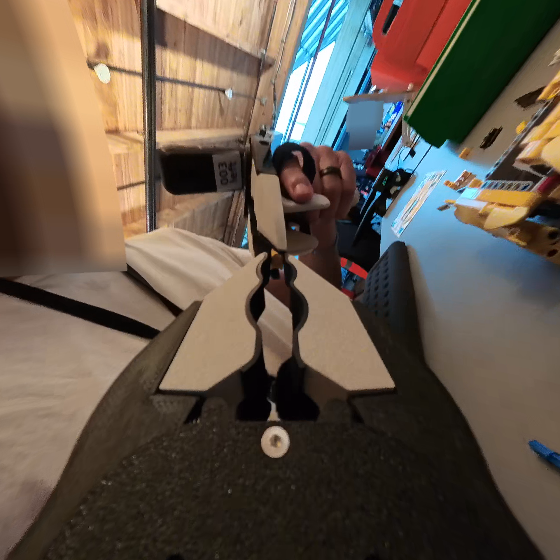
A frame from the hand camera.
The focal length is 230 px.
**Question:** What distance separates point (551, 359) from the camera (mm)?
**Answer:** Somewhere near 121 millimeters.

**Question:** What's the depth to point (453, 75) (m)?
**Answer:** 0.364 meters.

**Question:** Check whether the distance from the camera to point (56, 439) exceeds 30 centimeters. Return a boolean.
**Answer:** false

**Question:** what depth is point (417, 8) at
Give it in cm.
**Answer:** It's about 70.6 centimeters away.

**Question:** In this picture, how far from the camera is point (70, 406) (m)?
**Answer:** The camera is 0.186 meters from point (70, 406).

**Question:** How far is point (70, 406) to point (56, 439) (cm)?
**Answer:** It's about 2.2 centimeters.

